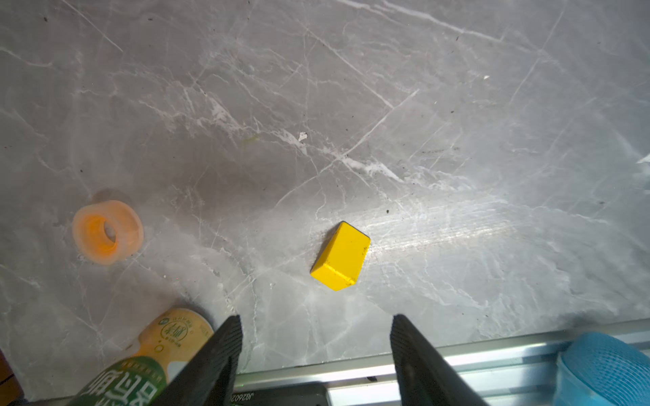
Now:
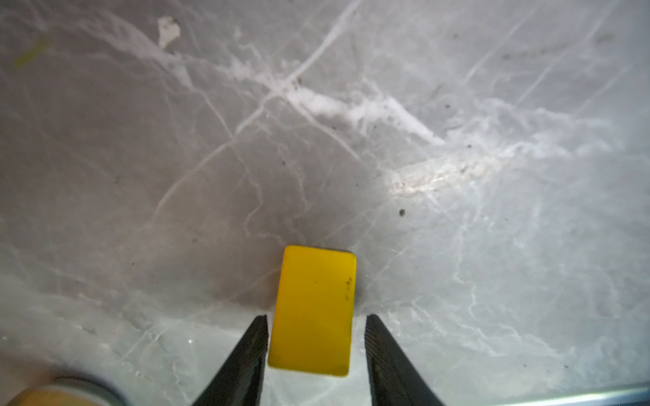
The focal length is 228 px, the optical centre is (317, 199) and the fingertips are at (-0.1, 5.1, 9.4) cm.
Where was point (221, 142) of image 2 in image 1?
[313, 175]
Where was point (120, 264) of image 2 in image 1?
[250, 231]
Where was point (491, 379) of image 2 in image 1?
[446, 325]
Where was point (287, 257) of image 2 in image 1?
[340, 225]
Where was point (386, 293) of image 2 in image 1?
[381, 256]
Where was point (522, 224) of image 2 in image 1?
[442, 221]
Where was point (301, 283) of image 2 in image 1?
[345, 241]
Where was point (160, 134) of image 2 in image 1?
[289, 171]
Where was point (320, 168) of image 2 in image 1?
[352, 189]
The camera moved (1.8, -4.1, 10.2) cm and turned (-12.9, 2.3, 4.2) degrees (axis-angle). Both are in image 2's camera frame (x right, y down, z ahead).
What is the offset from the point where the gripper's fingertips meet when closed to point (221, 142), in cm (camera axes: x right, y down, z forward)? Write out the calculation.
Match in image 1: (313, 175)
Lens distortion: small
Without the rotation = (313, 175) rotated by (12.9, -2.3, -4.2) degrees = (300, 122)
Shift in x = 300 - 221 = 79 px
Pixels from centre = 300 - 317 = -17 px
Depth = (focal length × move right - pixels from centre × move ahead) / shift = (228 × 1.8 - (-17) × 10.2) / 79 = (410.4 - (-173.4)) / 79 = 583.8 / 79 = 7.4 cm
Right of the camera = (x - centre x) × depth / focal length = (221 - 317) × 7.4 / 228 = -3.1 cm
Down from the camera = (y - centre y) × depth / focal length = (142 - 199) × 7.4 / 228 = -1.9 cm
Offset = (right, down, depth) - fingertips = (-3.1, -1.9, 7.4) - (-0.1, 5.1, 9.4) = (-3.0, -7.0, -2.0) cm
Between the fingers? no
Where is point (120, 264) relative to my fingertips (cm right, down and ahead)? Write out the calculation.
Match in image 1: (250, 231)
Lens distortion: small
Without the rotation = (250, 231) rotated by (12.9, -2.3, -4.2) degrees = (241, 185)
Shift in x = 241 - 120 = 121 px
Pixels from centre = 241 - 317 = -76 px
Depth = (focal length × move right - pixels from centre × move ahead) / shift = (228 × 1.8 - (-76) × 10.2) / 121 = (410.4 - (-775.2)) / 121 = 1185.6 / 121 = 9.8 cm
Right of the camera ≈ -8.4 cm
Down from the camera ≈ 2.6 cm
Offset = (right, down, depth) - fingertips = (-8.4, 2.6, 9.8) - (-0.1, 5.1, 9.4) = (-8.3, -2.5, 0.4) cm
Between the fingers? no
